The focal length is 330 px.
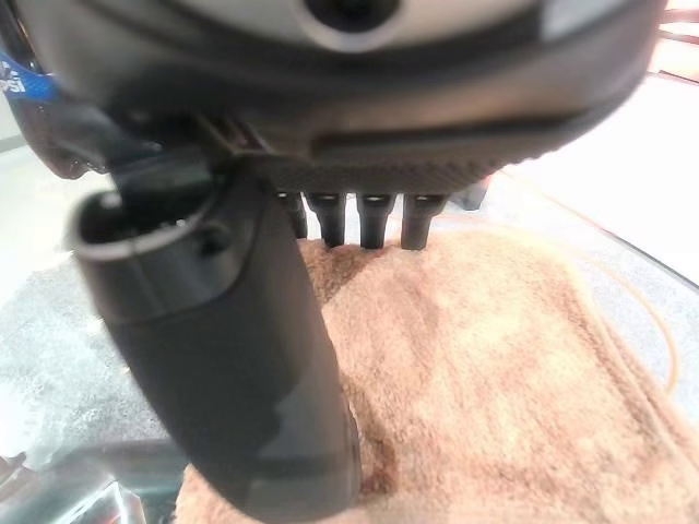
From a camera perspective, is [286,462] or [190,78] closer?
[190,78]

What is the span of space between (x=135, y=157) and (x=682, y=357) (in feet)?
0.843

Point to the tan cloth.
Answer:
(502, 372)

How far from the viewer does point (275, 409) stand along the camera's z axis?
2.47 inches

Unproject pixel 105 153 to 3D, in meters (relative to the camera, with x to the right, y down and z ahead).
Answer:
(-0.038, -0.019, 0.051)

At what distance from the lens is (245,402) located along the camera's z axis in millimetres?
59

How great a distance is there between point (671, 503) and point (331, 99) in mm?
167

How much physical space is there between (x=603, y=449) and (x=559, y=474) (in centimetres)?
2.2

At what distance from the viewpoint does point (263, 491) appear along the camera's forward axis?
0.072 meters

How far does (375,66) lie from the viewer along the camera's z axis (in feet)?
0.145

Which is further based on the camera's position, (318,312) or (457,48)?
(318,312)

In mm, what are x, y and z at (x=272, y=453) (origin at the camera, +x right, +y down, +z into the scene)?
(-16, 37, 67)

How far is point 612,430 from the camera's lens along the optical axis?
128 mm

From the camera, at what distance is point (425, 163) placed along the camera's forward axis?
0.067 metres

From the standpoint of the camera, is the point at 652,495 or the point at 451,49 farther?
the point at 652,495

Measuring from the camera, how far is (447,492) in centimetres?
11.2

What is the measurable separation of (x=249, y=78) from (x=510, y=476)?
0.458ft

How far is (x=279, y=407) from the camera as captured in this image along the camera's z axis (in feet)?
0.207
